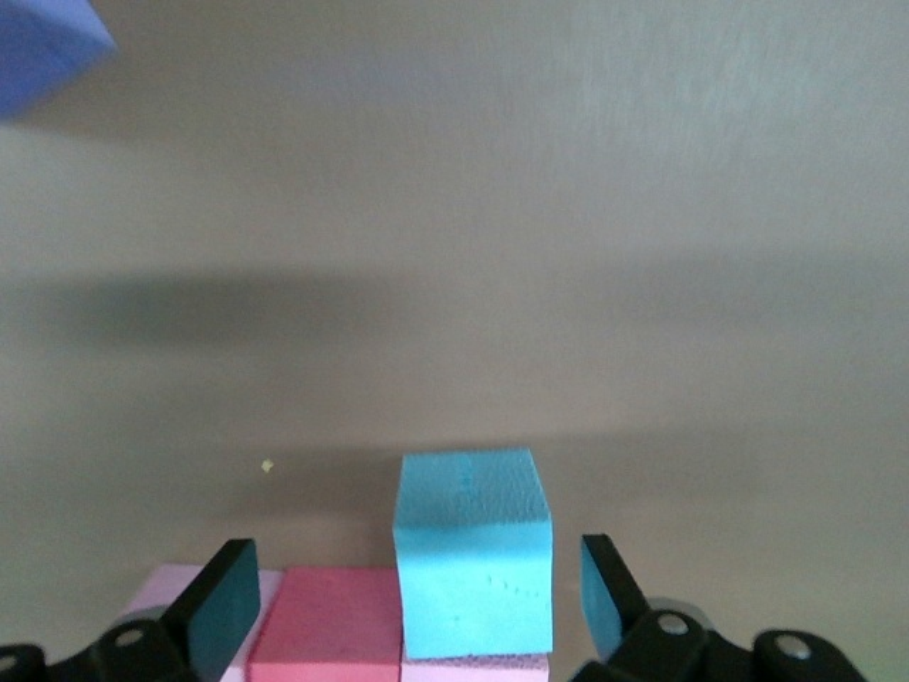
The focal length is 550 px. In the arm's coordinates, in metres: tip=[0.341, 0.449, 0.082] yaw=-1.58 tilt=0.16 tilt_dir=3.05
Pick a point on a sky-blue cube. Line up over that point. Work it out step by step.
Sky-blue cube: at (469, 549)
Going straight down, the gripper lands at: (433, 427)
Error right in the picture ≈ 0.014 m
Error up in the picture ≈ -0.018 m
Picture right, in the arm's axes = (cos(yaw), sin(yaw)) = (cos(-1.58), sin(-1.58)) = (-0.009, -1.000)
Picture up, in the arm's axes = (-sin(yaw), cos(yaw)) = (1.000, -0.009)
Move = error right × picture right + error up × picture up = 0.014 × (-0.009, -1.000) + (-0.018) × (1.000, -0.009) = (-0.018, -0.014) m
New position = tip + move = (0.341, 0.449) + (-0.018, -0.014) = (0.323, 0.435) m
Distance to move = √((-0.018)² + (-0.014)²) = 0.023 m
Already lined up (within 0.02 m)? 0.023 ≥ 0.02, so no
